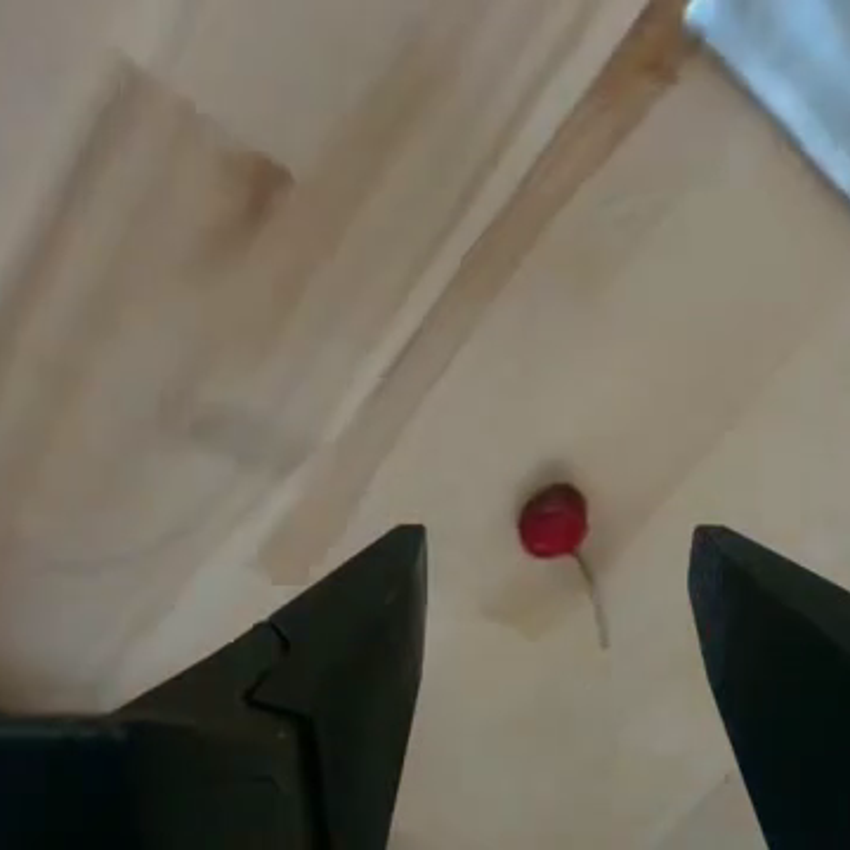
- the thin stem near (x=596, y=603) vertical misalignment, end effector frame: 8.0 cm down
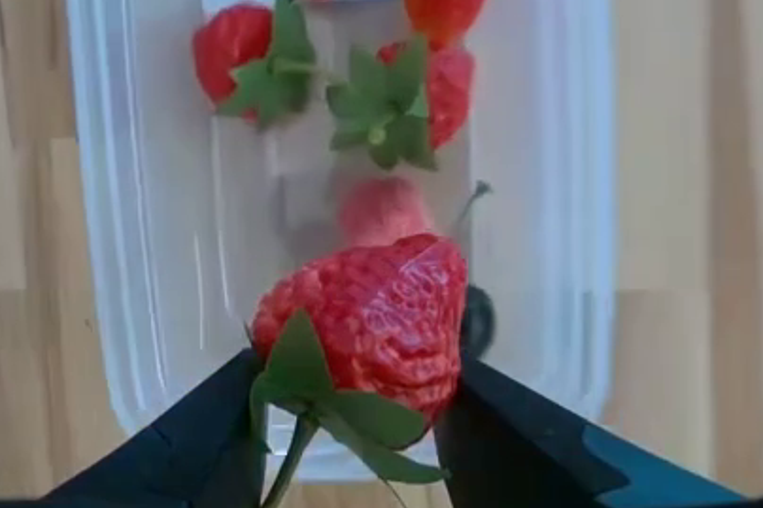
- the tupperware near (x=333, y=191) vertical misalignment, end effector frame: 0.9 cm up
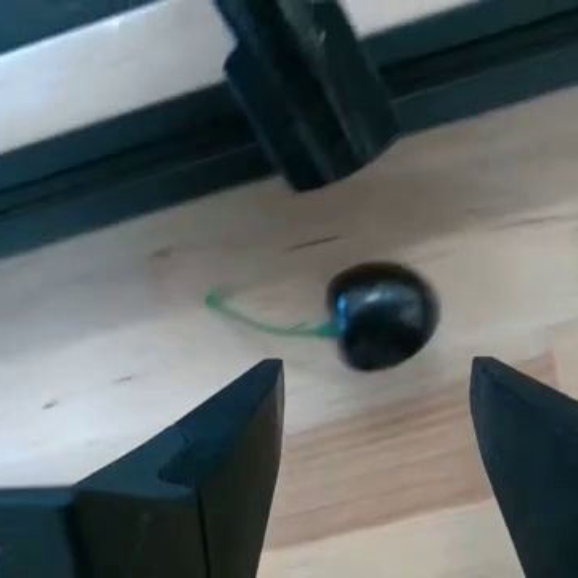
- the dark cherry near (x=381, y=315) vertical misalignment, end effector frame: 1.1 cm up
